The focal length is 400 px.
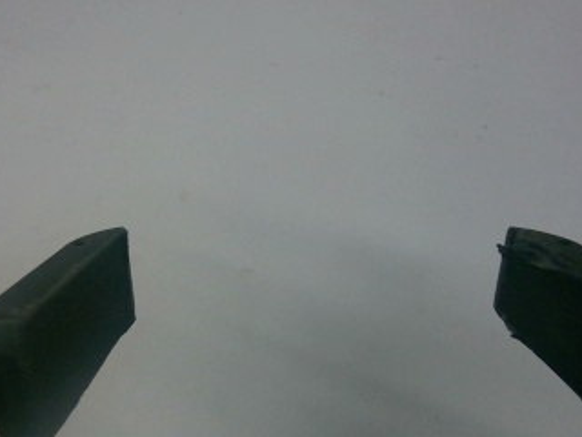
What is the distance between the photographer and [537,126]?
0.223 m

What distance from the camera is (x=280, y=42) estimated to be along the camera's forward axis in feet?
0.918

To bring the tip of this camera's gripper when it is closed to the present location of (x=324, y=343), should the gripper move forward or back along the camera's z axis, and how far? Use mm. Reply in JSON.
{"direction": "forward", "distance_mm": 54}

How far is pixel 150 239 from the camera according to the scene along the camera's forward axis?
0.199 m

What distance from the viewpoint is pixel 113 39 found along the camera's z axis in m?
0.297

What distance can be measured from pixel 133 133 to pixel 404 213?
16.7cm

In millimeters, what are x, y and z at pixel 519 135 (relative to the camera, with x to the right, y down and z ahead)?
(125, -45, 220)

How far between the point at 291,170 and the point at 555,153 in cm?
13.9

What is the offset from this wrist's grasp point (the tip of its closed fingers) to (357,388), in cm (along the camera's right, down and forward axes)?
(2.2, 6.1, 4.4)

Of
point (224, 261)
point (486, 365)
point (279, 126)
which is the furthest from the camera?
point (279, 126)

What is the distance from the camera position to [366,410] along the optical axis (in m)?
0.152

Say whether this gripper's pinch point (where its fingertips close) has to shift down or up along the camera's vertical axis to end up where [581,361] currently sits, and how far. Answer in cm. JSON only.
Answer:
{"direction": "down", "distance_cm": 1.9}

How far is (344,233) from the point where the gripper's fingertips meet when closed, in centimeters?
8.4

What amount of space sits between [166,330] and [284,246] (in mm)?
66

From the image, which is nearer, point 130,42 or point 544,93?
point 544,93

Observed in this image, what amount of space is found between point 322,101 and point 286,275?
0.118 m

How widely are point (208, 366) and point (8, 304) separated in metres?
0.114

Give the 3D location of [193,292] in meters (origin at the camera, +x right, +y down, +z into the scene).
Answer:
(-0.045, 0.034, 0.182)

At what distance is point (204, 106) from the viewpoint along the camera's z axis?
0.818ft

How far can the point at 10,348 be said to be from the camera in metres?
0.058

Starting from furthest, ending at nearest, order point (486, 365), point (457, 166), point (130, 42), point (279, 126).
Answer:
1. point (130, 42)
2. point (279, 126)
3. point (457, 166)
4. point (486, 365)

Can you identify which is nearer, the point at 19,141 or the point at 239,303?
the point at 239,303

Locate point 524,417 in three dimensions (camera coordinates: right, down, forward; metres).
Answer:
(0.086, 0.073, 0.147)

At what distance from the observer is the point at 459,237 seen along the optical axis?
0.189 meters

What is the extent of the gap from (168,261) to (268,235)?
50 mm

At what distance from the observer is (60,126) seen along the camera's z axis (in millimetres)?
248

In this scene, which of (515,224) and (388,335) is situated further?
(515,224)
